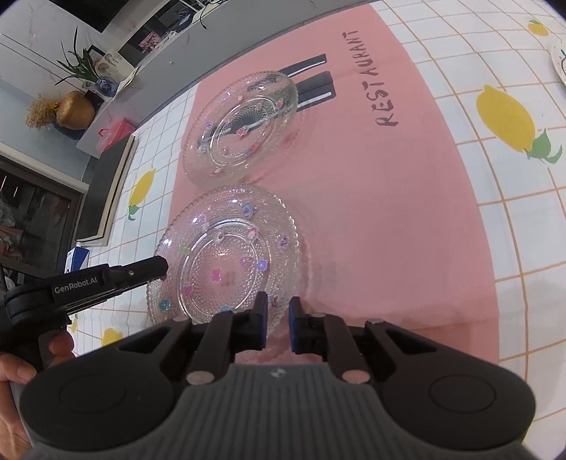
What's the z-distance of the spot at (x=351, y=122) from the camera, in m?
0.200 metres
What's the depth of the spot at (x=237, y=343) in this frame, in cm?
9.3 centimetres
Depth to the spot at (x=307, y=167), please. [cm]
21.1 centimetres
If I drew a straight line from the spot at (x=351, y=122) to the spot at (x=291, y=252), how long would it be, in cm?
11.9 centimetres
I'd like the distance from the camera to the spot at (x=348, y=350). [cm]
6.9 centimetres
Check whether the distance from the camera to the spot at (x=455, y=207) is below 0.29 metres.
yes
